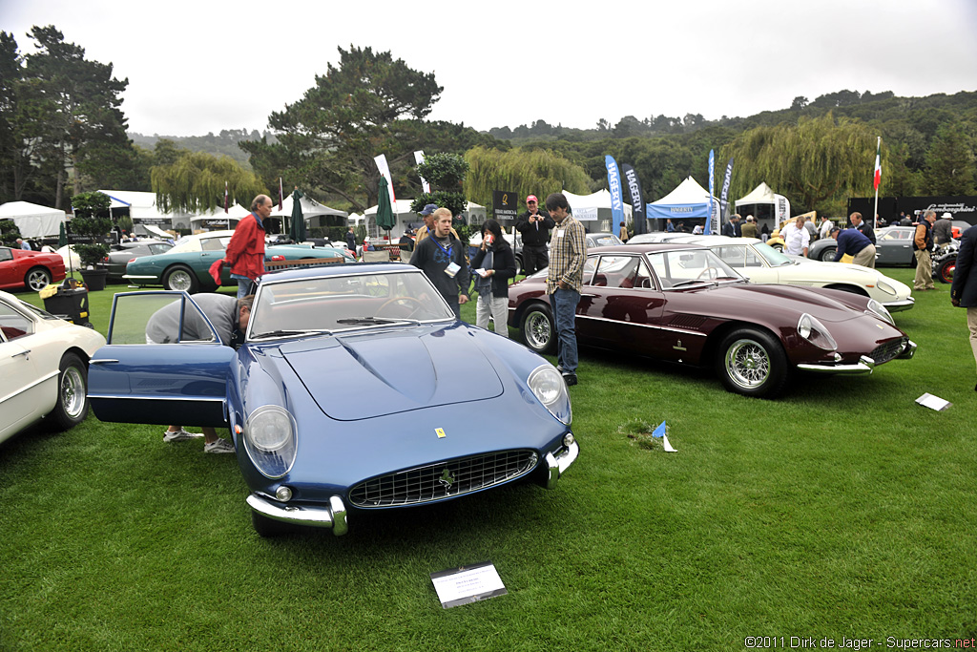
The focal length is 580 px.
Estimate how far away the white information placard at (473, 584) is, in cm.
277.3
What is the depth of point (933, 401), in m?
5.21
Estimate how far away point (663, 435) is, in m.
4.62
